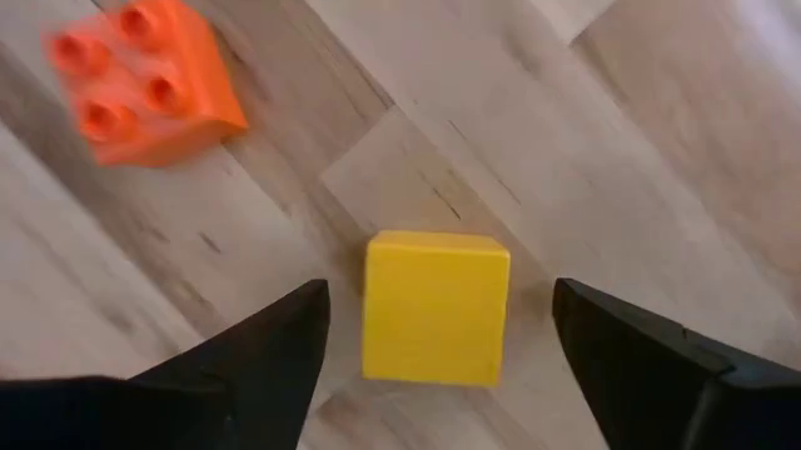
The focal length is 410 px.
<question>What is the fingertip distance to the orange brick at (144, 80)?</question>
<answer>Distance is 8.9 cm.</answer>
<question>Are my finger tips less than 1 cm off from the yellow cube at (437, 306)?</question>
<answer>No</answer>
